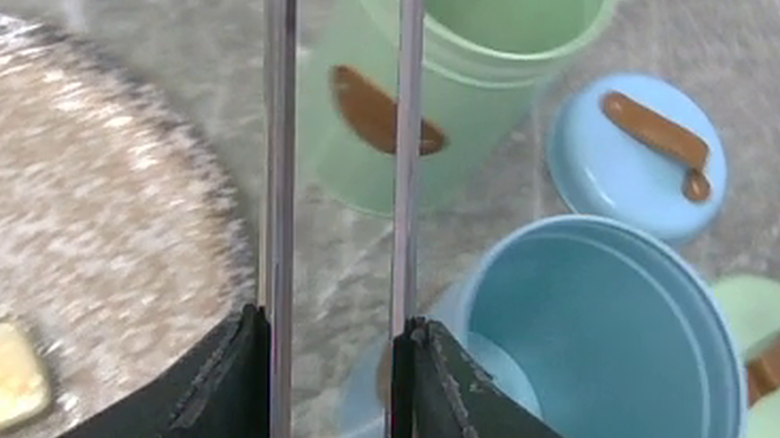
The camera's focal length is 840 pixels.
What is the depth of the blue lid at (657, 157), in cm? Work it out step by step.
Actual size ≈ 10.6 cm
Opposite edges: (556, 125), (725, 180)
Apparent size = √((725 − 556)² + (180 − 125)²) = 178 px
Depth = focal length × actual size / apparent size = 840 × 10.6 / 178 = 50.0 cm
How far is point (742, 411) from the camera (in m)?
0.281
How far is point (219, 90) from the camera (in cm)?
44.0
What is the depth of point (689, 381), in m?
0.309
